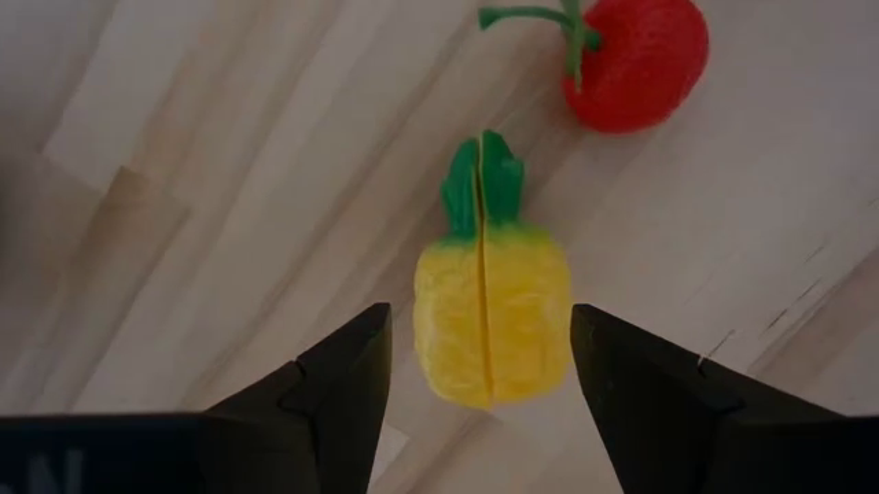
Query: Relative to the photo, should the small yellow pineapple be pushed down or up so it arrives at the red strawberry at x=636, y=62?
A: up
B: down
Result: A
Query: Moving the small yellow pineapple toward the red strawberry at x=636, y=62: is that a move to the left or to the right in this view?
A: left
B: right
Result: B
